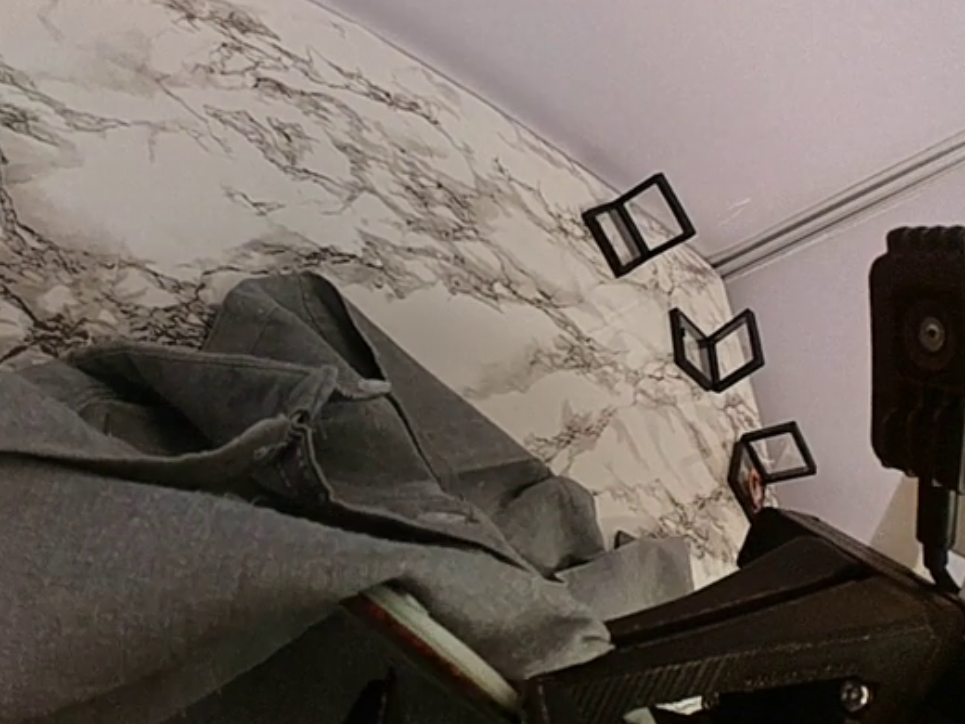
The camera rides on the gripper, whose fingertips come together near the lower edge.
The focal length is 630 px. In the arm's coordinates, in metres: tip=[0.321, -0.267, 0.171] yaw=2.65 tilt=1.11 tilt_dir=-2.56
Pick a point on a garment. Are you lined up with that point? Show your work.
Garment: pixel (49, 678)
Spot straight below the gripper: (465, 705)
Error right in the picture ~ -0.059 m
Error up in the picture ~ -0.001 m
Picture right, in the arm's axes = (cos(yaw), sin(yaw)) = (cos(2.65), sin(2.65)) = (-0.882, 0.472)
Picture up, in the arm's axes = (-sin(yaw), cos(yaw)) = (-0.472, -0.882)
Move = error right * picture right + error up * picture up = -0.059 * (-0.882, 0.472) + (-0.001) * (-0.472, -0.882) = (0.053, -0.027) m
Goal = tip + move = (0.321, -0.267) + (0.053, -0.027) = (0.374, -0.294) m
Distance to move = sqrt(0.053**2 + (-0.027)**2) = 0.059 m
Lined up (within 0.02 m)? 0.059 >= 0.02, so no
